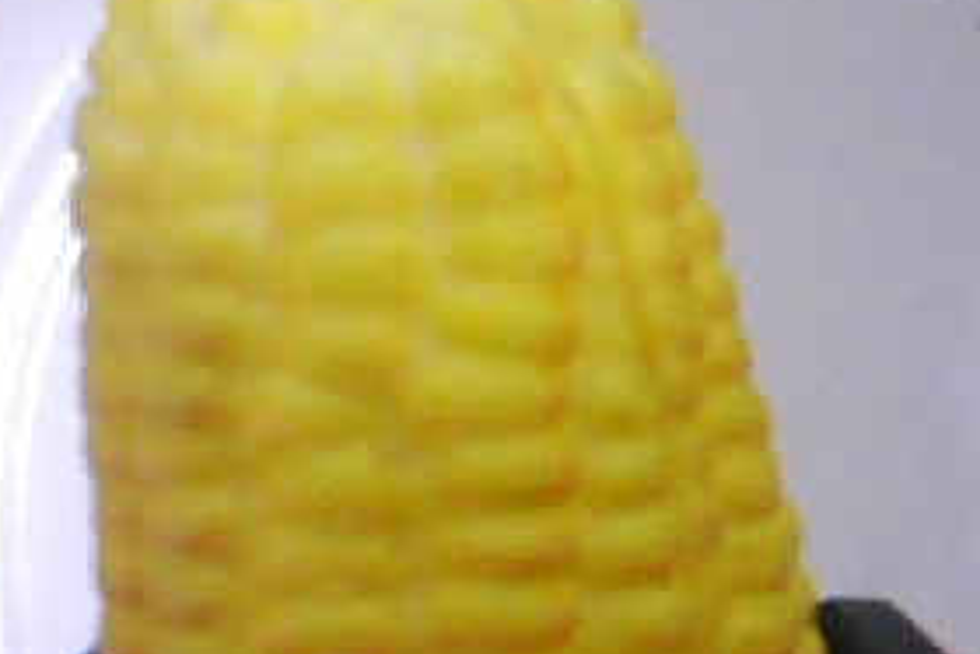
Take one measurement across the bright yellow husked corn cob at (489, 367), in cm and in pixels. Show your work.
True span ≈ 3.8 cm
Endpoints: (89, 406), (744, 343)
Apparent span = √((744 - 89)² + (406 - 343)²) = 658 px
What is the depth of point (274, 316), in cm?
9.0
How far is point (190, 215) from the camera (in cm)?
9.2
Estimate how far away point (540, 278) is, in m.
0.091
